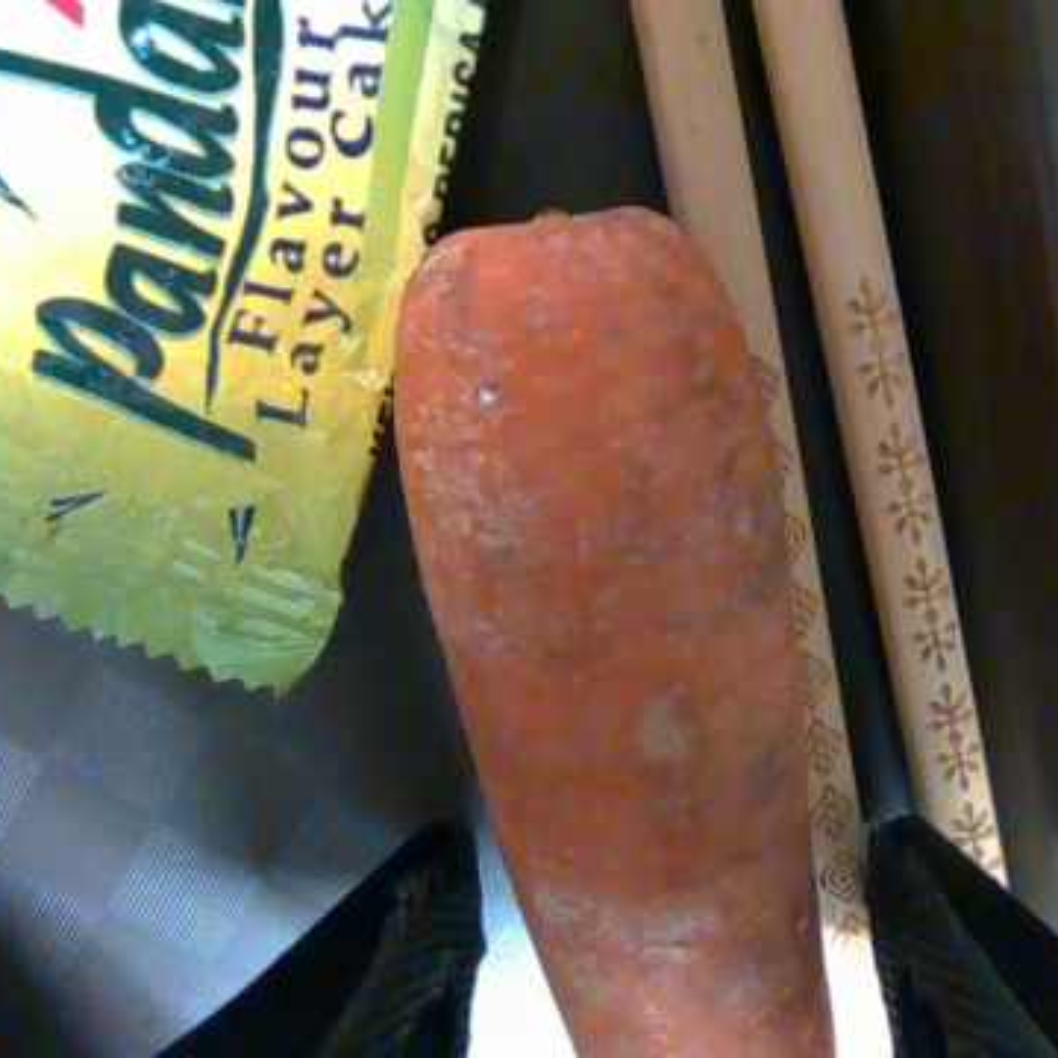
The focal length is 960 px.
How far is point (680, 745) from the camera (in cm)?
6.7
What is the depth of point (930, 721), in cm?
9.1
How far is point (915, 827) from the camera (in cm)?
9.0
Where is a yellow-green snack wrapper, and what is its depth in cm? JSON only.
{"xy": [116, 186], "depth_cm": 7.9}
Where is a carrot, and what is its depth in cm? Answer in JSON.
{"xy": [586, 436], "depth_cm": 6.2}
